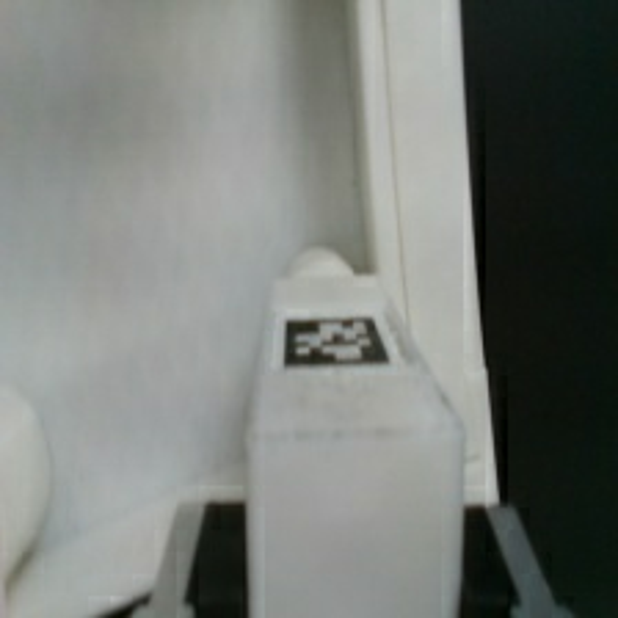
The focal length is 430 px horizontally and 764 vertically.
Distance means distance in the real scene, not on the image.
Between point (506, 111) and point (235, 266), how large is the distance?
3.82 inches

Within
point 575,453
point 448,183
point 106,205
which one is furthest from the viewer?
point 575,453

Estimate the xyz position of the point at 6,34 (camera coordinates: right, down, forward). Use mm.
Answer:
(-96, -48, 136)

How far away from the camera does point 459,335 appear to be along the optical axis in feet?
0.42

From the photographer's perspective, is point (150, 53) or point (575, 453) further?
point (575, 453)

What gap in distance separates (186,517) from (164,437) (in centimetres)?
7.7

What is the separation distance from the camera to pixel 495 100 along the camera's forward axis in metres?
0.15

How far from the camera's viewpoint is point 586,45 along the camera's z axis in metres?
0.15

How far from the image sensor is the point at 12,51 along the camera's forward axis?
0.14m

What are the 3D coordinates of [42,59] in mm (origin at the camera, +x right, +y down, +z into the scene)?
(-85, -43, 138)

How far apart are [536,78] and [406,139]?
0.06m

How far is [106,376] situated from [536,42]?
16.0 centimetres

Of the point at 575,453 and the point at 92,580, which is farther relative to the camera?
the point at 575,453

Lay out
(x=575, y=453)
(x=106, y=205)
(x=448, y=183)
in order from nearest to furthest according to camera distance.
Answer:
(x=448, y=183)
(x=106, y=205)
(x=575, y=453)

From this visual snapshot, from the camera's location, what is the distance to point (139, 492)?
0.15 metres

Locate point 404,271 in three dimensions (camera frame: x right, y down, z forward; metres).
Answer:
(0.026, -0.005, 0.125)

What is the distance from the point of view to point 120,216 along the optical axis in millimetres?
144

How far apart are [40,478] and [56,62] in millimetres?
78

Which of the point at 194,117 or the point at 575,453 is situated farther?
the point at 575,453

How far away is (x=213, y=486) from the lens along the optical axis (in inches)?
6.01

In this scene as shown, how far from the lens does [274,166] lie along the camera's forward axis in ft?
0.47

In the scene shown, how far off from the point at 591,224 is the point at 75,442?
0.612ft

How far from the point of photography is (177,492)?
0.15 meters
